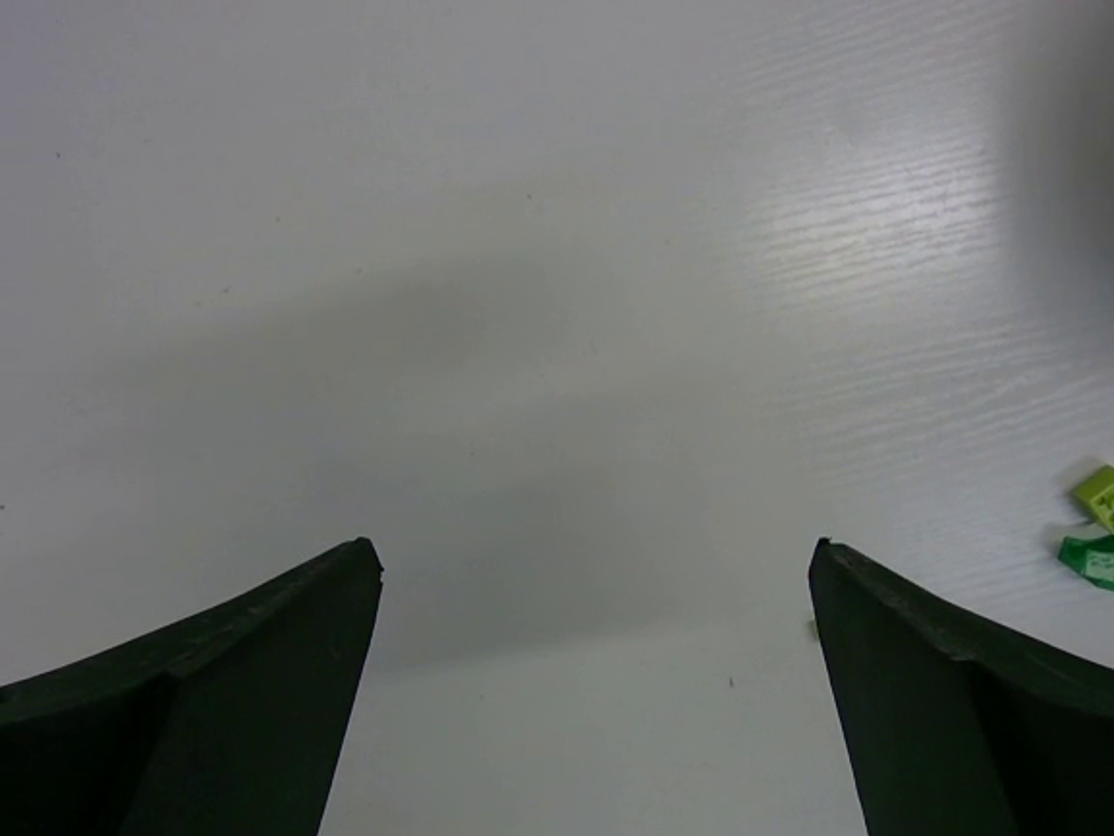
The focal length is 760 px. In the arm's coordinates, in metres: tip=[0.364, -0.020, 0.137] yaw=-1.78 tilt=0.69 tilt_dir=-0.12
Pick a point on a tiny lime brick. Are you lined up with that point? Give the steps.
Tiny lime brick: pixel (1113, 497)
Spot straight below the gripper: (631, 452)
Error right in the image ≈ 0.166 m
Error up in the image ≈ -0.014 m
Image right, in the arm's axes = (cos(yaw), sin(yaw)) = (cos(-1.78), sin(-1.78)) = (-0.208, -0.978)
Image up, in the arm's axes = (-sin(yaw), cos(yaw)) = (0.978, -0.208)
Move = error right × image right + error up × image up = 0.166 × (-0.208, -0.978) + (-0.014) × (0.978, -0.208) = (-0.048, -0.159) m
Goal = tip + move = (0.364, -0.020) + (-0.048, -0.159) = (0.316, -0.179) m
Length of the move = √((-0.048)² + (-0.159)²) = 0.166 m
Lined up (within 0.02 m)? 0.166 ≥ 0.02, so no
